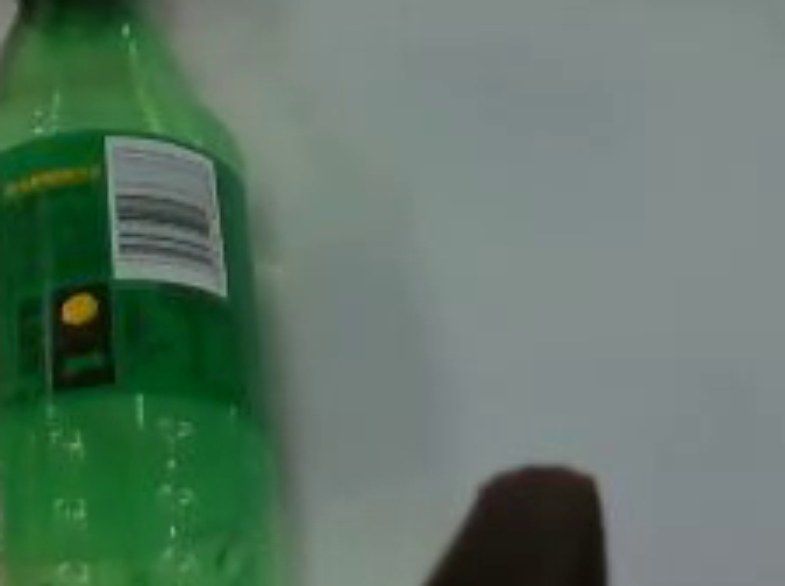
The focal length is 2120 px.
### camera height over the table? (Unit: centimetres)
38.5

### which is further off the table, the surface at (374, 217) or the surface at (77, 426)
surface at (77, 426)

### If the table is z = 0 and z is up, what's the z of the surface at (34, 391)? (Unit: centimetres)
5.7

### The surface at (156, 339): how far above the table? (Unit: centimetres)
5.4

